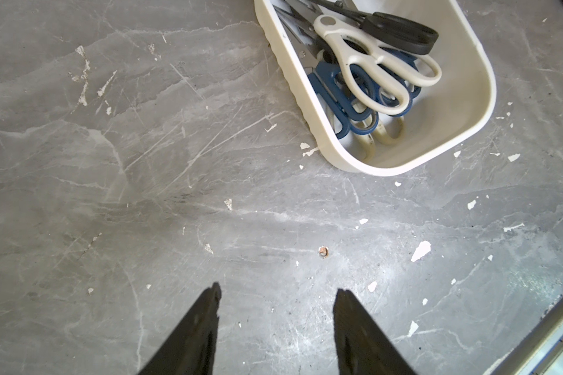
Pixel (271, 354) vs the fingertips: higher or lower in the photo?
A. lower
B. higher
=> A
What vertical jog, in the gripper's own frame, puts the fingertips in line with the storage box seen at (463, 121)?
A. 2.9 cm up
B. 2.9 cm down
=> A
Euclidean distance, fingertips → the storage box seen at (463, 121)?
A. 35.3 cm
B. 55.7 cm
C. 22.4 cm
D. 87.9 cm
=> C
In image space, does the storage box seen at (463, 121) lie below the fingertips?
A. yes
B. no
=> B
